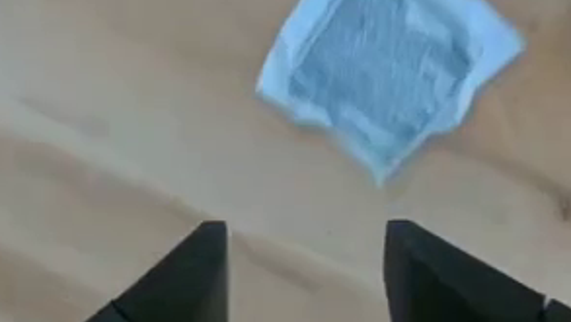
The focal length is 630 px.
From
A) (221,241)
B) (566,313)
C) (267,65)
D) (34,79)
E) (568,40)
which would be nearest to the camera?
(566,313)

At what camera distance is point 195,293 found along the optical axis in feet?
0.256

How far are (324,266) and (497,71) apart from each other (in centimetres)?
7.1

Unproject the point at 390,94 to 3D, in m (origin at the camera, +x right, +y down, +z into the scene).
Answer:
(0.026, -0.016, 0.157)

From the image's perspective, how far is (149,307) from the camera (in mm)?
74

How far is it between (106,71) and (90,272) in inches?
2.73

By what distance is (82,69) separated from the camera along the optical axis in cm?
18.2

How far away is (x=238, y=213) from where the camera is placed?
0.598 feet

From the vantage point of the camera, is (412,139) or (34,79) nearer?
(412,139)

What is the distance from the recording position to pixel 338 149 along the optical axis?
166 mm

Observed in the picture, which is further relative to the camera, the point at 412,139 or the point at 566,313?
the point at 412,139

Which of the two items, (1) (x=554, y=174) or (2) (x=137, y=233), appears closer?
(1) (x=554, y=174)

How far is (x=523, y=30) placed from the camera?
14.3cm

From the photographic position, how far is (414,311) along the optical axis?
0.094 m

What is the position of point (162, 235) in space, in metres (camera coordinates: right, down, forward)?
(-0.038, 0.023, 0.193)

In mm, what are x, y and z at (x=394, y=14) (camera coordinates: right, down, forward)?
(26, -35, 151)

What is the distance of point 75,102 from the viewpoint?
0.187 m

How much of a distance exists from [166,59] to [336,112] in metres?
0.049

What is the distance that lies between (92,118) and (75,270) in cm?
5.5

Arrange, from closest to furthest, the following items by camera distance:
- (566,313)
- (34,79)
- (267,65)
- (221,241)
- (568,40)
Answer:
1. (566,313)
2. (221,241)
3. (568,40)
4. (267,65)
5. (34,79)

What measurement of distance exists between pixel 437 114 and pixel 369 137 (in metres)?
0.018

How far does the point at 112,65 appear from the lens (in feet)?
0.587
